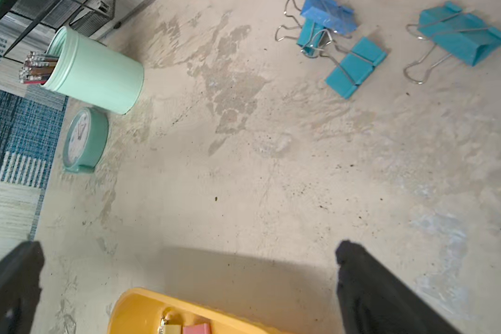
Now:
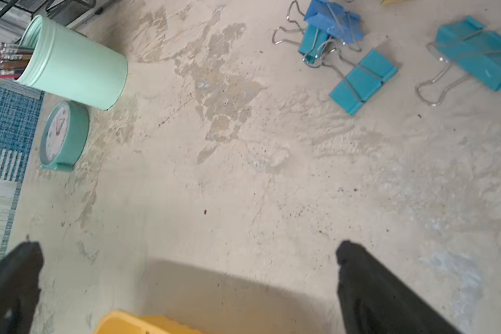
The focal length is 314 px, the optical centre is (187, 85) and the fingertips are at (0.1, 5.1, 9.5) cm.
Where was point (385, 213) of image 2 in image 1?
[379, 184]
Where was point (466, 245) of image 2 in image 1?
[451, 206]
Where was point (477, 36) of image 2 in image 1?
[454, 18]
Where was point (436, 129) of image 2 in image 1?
[422, 105]
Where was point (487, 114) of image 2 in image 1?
[467, 87]
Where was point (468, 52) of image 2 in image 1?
[445, 30]
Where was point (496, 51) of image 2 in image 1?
[471, 29]
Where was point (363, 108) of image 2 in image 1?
[358, 91]
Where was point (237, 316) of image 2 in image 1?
[246, 291]
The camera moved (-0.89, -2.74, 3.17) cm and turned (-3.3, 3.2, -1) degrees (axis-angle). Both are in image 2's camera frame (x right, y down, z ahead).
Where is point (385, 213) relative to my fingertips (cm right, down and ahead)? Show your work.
Match in image 1: (379, 184)
Lens distortion: small
Corrected for the turn = (379, 184) rotated by (3.3, -3.2, 1) degrees = (351, 165)
Disparity in y = 165 - 213 = -48 px
Pixels from centre = 165 - 85 = 80 px
Depth = (focal length * move down - pixels from centre * move ahead) / disparity = (314 * (-2.74) - 80 * 3.17) / (-48) = (-860.36 - 253.6) / (-48) = -1113.96 / (-48) = 23.2 cm
Right of the camera: about 14.7 cm
Down from the camera: about 8.9 cm
From the fingertips = (right, down, depth) - fingertips = (14.7, 8.9, 23.2) - (0.1, 5.1, 9.5) = (14.6, 3.8, 13.7) cm
Between the fingers? no
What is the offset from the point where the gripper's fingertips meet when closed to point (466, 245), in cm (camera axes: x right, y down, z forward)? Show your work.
Match in image 1: (451, 206)
Lens distortion: small
Corrected for the turn = (451, 206) rotated by (3.3, -3.2, 1) degrees = (416, 185)
Disparity in y = 185 - 245 = -60 px
Pixels from centre = 185 - 85 = 100 px
Depth = (focal length * move down - pixels from centre * move ahead) / disparity = (314 * (-2.74) - 100 * 3.17) / (-60) = (-860.36 - 317) / (-60) = -1177.36 / (-60) = 19.6 cm
Right of the camera: about 17.5 cm
Down from the camera: about 9.4 cm
From the fingertips = (right, down, depth) - fingertips = (17.5, 9.4, 19.6) - (0.1, 5.1, 9.5) = (17.4, 4.3, 10.1) cm
Between the fingers? no
